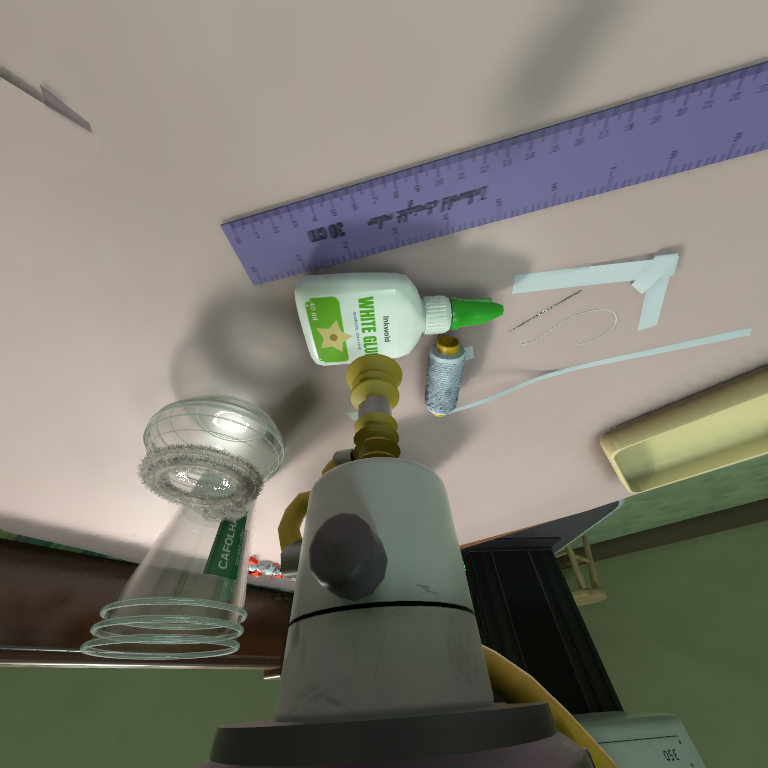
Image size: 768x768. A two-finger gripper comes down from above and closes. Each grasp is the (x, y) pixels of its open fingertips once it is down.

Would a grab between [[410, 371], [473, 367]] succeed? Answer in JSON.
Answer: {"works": true}

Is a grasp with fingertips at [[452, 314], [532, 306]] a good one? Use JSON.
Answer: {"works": false, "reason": "misses"}

